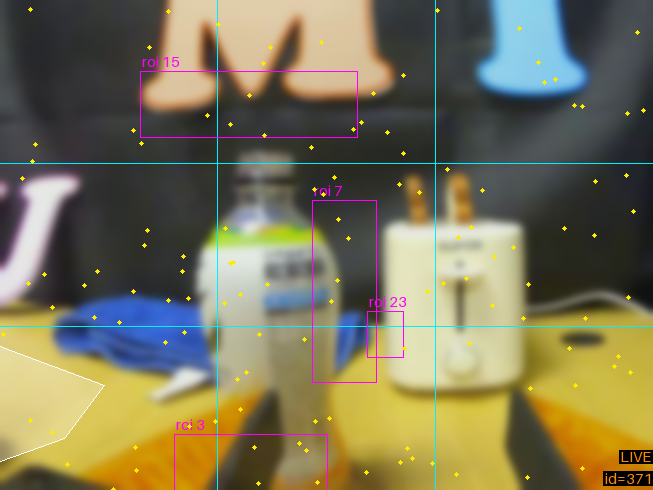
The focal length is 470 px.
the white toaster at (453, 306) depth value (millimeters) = 379
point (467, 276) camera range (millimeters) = 358
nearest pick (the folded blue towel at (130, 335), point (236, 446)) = point (236, 446)
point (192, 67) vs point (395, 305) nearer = point (395, 305)
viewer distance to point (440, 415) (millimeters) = 374
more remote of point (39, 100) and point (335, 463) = point (39, 100)
